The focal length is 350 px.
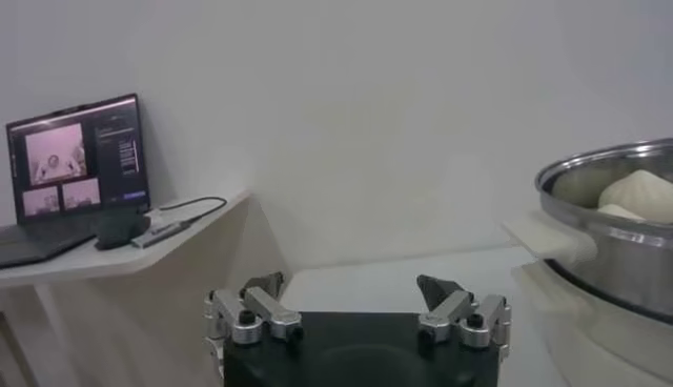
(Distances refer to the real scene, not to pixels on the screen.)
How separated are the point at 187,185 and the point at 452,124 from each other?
60.1cm

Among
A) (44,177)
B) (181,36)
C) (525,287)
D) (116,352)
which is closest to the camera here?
(525,287)

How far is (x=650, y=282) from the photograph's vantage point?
243 millimetres

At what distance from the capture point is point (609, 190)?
40.4 centimetres

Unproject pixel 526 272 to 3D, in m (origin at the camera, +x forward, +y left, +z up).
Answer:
(0.365, -0.200, -0.083)

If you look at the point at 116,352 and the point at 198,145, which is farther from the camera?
the point at 116,352

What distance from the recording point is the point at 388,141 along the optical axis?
699 millimetres

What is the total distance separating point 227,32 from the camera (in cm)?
71.3

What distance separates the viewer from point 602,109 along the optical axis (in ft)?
2.011

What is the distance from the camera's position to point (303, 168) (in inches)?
29.33

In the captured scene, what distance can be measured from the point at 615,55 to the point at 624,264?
0.521 meters

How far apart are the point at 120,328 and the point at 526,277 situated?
1016 millimetres

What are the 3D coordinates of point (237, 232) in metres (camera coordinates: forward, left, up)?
(0.808, 0.236, -0.089)

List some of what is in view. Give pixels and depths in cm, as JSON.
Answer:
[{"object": "laptop", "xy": [73, 168], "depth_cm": 79.9}, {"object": "baozi", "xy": [639, 194], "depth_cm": 37.7}]

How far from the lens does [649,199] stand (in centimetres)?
37.1

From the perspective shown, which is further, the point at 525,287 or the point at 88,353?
the point at 88,353

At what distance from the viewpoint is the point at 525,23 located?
61.0 centimetres

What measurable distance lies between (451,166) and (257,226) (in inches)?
17.50
